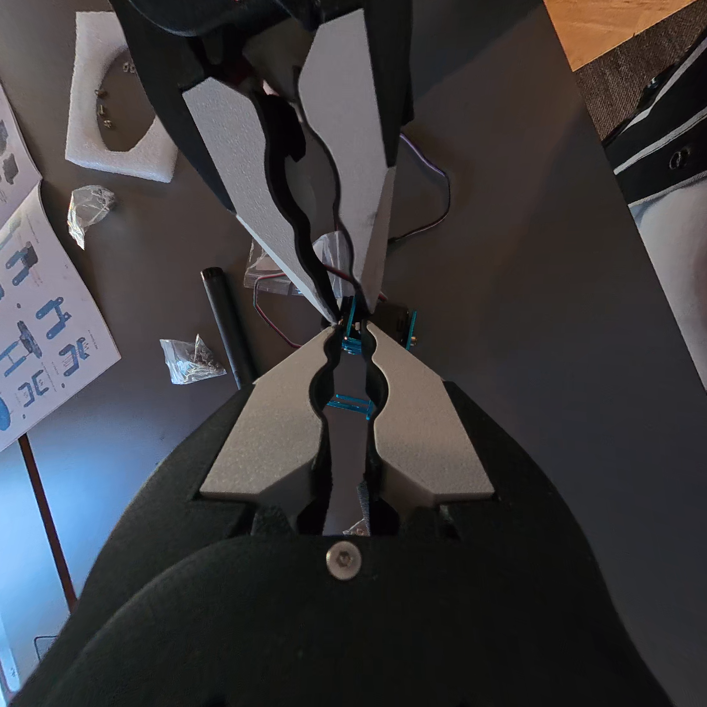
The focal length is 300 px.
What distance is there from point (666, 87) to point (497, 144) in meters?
0.135

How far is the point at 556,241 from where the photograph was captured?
16.6cm

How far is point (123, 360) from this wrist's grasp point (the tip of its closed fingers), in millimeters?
257

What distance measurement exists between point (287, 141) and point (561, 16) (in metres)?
1.481

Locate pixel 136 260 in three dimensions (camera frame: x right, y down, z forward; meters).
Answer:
(-0.196, -0.084, 0.269)

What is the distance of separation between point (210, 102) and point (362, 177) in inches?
2.30

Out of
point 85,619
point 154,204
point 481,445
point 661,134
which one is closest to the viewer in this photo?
point 85,619

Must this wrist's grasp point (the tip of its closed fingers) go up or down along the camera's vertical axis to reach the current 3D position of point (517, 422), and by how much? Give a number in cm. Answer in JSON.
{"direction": "down", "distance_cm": 5.6}

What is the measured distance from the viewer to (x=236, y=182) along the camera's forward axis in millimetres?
116

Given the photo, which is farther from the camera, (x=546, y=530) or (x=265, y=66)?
(x=265, y=66)

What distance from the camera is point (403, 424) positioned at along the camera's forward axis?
0.081 meters

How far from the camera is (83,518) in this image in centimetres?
32.1

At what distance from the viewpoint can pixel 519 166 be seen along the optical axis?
0.169 meters

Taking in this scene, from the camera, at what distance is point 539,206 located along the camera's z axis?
0.167 m

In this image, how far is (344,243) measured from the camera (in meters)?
0.181

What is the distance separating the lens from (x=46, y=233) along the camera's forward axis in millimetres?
290

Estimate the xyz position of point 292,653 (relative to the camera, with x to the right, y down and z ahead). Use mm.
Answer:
(-8, 41, 41)

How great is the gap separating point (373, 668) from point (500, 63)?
25.6cm

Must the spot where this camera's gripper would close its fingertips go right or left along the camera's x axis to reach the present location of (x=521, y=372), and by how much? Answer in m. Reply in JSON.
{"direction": "right", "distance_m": 0.100}

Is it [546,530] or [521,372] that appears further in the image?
[521,372]

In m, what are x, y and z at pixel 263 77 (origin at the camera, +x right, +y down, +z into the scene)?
(-0.035, -0.108, 0.116)

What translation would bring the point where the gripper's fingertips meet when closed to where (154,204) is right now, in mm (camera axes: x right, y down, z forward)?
(-172, -115, 105)

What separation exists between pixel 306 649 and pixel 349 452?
17.7 cm

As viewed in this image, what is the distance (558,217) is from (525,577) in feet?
0.597

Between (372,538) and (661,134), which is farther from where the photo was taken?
(661,134)

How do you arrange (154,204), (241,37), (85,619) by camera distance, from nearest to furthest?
(85,619) → (241,37) → (154,204)

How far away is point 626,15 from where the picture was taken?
91.9 centimetres
